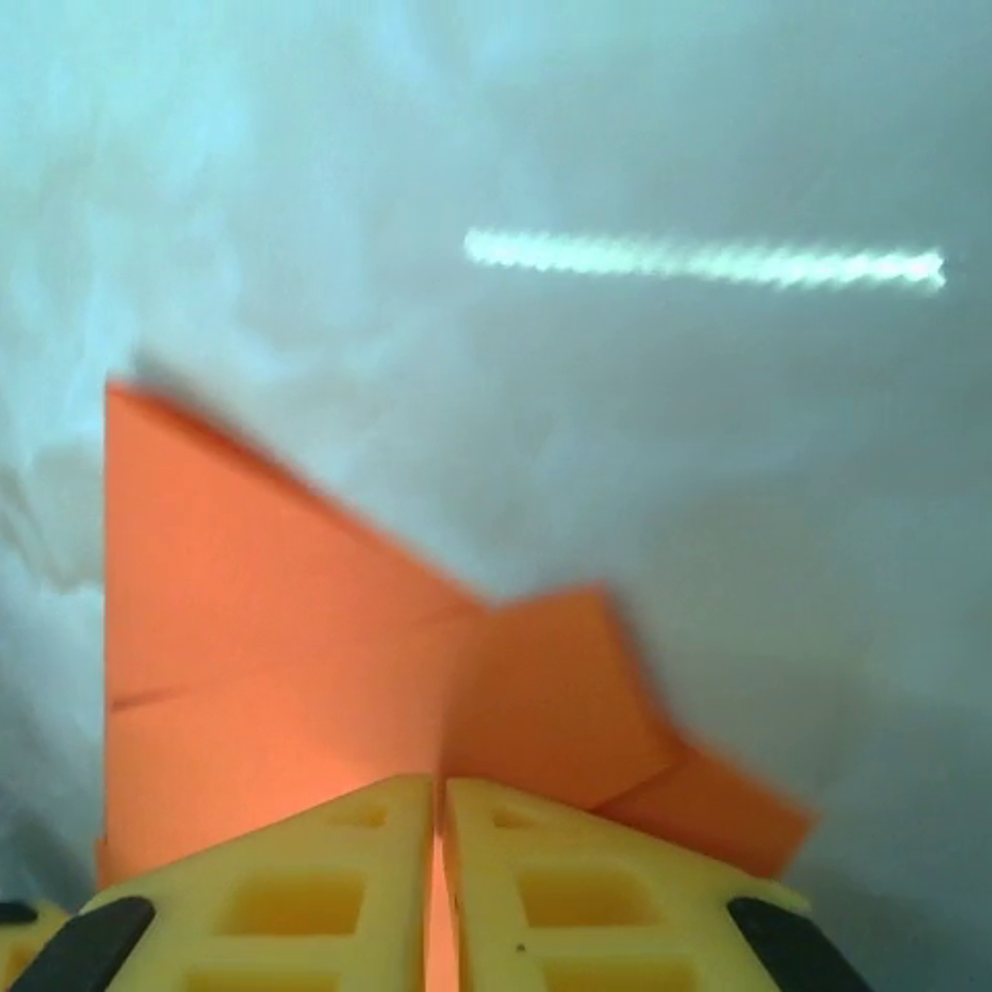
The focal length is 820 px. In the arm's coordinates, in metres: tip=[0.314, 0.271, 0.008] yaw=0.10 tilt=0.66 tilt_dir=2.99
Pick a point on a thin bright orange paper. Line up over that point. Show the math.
Thin bright orange paper: at (296, 662)
Going straight down, the gripper lands at: (461, 798)
Offset right in the picture ≈ -0.024 m
Offset up in the picture ≈ 0.011 m
Picture right, in the arm's axes = (cos(yaw), sin(yaw)) = (cos(0.10), sin(0.10)) = (0.995, 0.100)
Picture up, in the arm's axes = (-sin(yaw), cos(yaw)) = (-0.100, 0.995)
Move = offset right · picture right + offset up · picture up = -0.024 · (0.995, 0.100) + 0.011 · (-0.100, 0.995) = (-0.025, 0.009) m
Goal = tip + move = (0.314, 0.271) + (-0.025, 0.009) = (0.289, 0.280) m
Length of the move = √((-0.025)² + 0.009²) = 0.027 m
Lined up before the move (within 0.02 m)? 0.027 ≥ 0.02, so no
